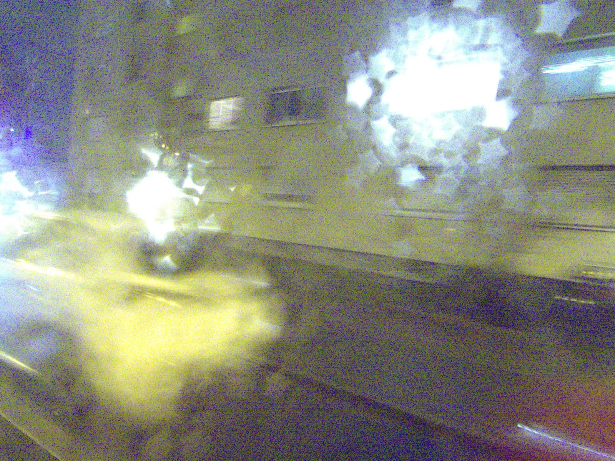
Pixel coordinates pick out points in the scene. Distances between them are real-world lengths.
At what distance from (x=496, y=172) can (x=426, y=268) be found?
117 inches

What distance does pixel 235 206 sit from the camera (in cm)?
1455

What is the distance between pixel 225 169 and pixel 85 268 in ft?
42.2

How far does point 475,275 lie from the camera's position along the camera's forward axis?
702 centimetres

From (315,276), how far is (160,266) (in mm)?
6954

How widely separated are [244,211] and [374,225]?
5.29 metres

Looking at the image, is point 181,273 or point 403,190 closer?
point 181,273

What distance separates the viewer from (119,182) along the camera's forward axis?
19362 mm

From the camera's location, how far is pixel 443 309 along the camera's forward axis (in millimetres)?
7289

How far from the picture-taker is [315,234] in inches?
489

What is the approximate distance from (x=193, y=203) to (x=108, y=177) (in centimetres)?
708

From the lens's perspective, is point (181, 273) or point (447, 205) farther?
point (447, 205)

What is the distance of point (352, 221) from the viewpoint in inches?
461

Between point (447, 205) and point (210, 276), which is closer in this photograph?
point (210, 276)

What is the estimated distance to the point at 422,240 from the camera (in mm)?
10478

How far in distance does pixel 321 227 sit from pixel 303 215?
807mm

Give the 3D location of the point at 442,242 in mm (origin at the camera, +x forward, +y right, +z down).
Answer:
(10171, 3610, 328)

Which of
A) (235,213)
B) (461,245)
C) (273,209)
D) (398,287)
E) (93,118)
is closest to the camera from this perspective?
(398,287)

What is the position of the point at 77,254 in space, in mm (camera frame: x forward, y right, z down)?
(2716, -1668, 165)

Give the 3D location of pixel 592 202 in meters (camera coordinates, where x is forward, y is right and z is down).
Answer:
(8.61, 6.36, -0.60)

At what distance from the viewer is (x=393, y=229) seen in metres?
11.0

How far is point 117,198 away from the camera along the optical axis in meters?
19.2

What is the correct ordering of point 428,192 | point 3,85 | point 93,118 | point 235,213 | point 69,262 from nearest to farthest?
1. point 69,262
2. point 3,85
3. point 428,192
4. point 235,213
5. point 93,118
